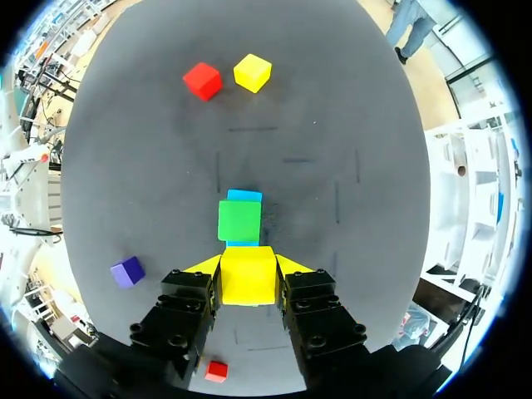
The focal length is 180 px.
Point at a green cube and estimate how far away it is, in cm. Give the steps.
Position in the image: (238, 216)
Edges: (219, 220), (259, 221)
Span in the image = √((259 - 219)² + (221 - 220)²) = 40 px
Physical span ≈ 2.9 cm
Distance = focal length × physical span / span in the image = 180 × 2.9 / 40 = 13.1 cm
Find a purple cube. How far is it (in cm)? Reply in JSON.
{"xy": [128, 272], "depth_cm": 15.1}
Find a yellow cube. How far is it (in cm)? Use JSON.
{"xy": [252, 71], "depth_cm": 15.0}
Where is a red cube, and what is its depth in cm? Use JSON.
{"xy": [202, 79], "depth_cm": 15.0}
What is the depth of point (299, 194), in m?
0.181
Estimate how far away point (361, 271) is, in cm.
18.2
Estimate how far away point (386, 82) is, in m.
0.179
